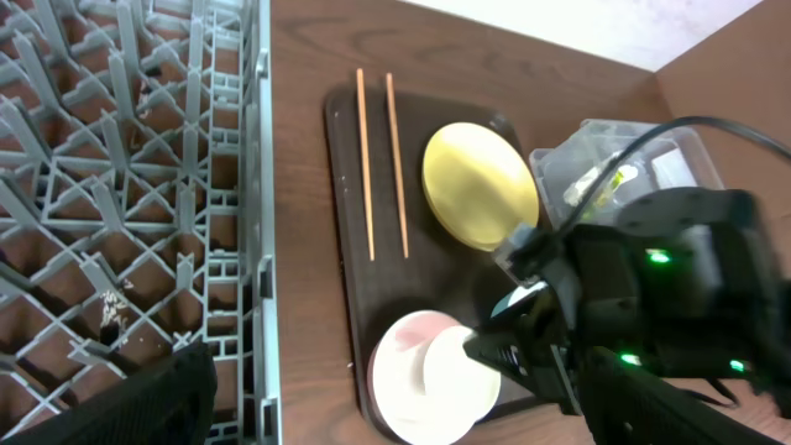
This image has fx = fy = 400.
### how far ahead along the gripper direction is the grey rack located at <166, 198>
Approximately 25.5 centimetres.

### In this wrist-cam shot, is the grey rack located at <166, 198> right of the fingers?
No.

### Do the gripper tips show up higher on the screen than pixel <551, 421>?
Yes.

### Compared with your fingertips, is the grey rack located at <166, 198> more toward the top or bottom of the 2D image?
Top.

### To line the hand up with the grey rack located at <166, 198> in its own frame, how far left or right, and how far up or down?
20.5 centimetres to the left, 6.4 centimetres down.

